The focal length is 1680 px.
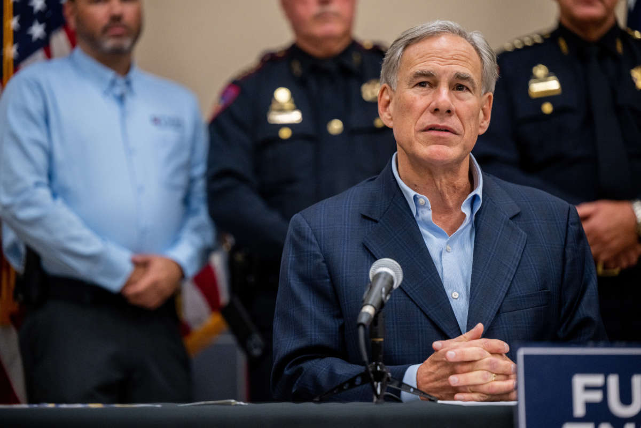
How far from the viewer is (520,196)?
511cm

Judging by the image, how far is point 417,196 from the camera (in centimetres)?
491

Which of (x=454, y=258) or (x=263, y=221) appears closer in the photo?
(x=454, y=258)

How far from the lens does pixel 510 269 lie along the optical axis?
184 inches

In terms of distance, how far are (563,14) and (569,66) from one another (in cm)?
26

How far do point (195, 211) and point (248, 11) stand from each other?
8.82ft

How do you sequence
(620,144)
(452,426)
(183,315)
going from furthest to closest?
(183,315), (620,144), (452,426)

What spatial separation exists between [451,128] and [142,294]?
2.37m

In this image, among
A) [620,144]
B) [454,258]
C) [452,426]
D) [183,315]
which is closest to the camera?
[452,426]

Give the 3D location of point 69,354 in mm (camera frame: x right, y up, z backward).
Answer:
(-993, -556, -6652)

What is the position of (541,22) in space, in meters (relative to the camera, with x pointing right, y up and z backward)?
(1.26, 1.09, -9.61)

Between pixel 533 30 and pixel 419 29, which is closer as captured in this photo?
pixel 419 29

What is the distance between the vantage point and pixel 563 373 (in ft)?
10.2

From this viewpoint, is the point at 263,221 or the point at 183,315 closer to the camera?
the point at 263,221

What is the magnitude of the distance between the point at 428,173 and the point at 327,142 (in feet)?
7.43

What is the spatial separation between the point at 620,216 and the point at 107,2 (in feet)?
8.37

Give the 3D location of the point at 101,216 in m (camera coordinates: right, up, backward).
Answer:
(-0.91, -0.01, -6.99)

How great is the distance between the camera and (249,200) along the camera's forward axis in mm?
6918

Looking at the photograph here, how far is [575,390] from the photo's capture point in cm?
312

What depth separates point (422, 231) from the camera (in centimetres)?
489

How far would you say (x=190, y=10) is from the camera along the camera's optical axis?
1007cm

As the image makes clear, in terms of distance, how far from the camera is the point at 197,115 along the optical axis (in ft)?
26.3

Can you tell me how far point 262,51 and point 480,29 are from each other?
51.4 inches
